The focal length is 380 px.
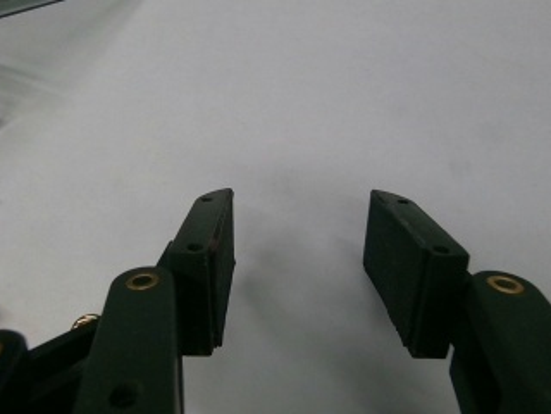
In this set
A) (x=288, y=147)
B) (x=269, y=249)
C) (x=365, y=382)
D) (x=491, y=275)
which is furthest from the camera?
(x=288, y=147)

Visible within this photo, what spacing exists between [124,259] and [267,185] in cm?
5.4

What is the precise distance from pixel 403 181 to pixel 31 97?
172mm

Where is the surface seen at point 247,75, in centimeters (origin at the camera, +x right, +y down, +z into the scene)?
(-1.3, -5.8, 16.5)

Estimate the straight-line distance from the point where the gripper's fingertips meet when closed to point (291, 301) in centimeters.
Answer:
2.1

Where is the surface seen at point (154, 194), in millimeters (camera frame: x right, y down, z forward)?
(-44, -5, 136)

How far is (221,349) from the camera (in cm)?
10.5

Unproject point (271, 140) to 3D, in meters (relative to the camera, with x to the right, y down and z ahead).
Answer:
(-0.002, -0.025, 0.143)

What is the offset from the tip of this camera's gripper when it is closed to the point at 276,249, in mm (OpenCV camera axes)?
(-6, 7, 6)

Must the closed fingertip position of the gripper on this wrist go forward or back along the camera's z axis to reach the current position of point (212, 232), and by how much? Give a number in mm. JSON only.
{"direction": "back", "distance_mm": 36}

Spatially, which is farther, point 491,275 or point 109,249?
point 109,249

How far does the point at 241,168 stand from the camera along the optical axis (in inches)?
5.42

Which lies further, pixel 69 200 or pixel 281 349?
pixel 69 200

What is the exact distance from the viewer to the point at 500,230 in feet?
0.38

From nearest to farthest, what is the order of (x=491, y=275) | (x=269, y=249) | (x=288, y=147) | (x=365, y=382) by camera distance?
1. (x=491, y=275)
2. (x=365, y=382)
3. (x=269, y=249)
4. (x=288, y=147)

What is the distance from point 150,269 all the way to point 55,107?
0.453ft

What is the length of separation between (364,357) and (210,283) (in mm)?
53

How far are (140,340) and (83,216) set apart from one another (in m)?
0.10

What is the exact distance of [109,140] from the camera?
0.15m

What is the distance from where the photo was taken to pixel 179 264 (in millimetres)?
69

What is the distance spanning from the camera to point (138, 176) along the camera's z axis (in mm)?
141

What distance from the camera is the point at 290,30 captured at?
0.585 ft

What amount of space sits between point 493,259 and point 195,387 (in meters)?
0.09

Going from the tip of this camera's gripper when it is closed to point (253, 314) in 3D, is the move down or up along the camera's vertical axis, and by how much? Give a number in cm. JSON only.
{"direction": "down", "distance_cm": 2.5}

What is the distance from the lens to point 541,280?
105mm

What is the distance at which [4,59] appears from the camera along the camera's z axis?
194mm
